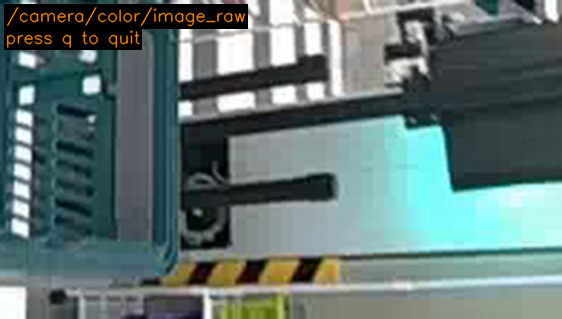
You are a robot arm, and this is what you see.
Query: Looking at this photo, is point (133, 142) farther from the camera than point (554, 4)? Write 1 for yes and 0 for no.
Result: 0
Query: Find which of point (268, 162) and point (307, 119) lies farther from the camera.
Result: Point (268, 162)
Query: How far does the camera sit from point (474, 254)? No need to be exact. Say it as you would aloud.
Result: One hundred ninety-seven centimetres
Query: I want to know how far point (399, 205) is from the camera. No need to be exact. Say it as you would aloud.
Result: Two hundred four centimetres
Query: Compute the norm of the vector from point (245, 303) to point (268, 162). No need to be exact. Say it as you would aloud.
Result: Fifty-five centimetres
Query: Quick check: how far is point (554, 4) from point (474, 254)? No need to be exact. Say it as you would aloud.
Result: Five hundred eighty-five centimetres
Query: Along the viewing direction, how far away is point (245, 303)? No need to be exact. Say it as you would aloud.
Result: One hundred eighty-eight centimetres
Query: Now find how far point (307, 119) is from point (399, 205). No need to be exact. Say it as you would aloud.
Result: Eighty centimetres
